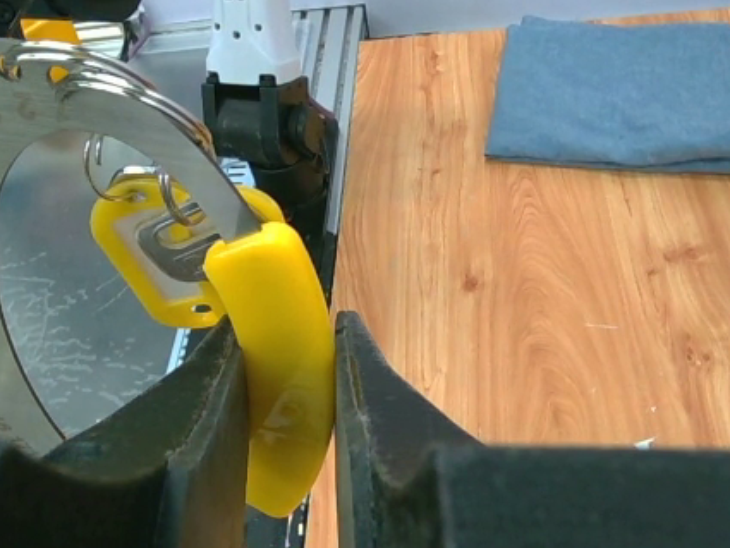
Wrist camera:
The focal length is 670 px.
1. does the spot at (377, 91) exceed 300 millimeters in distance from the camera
Yes
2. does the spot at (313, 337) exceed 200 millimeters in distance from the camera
No
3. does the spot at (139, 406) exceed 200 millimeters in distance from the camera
No
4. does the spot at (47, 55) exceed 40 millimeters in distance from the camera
Yes
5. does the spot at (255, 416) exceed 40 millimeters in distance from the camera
Yes
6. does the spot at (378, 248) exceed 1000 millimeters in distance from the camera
No
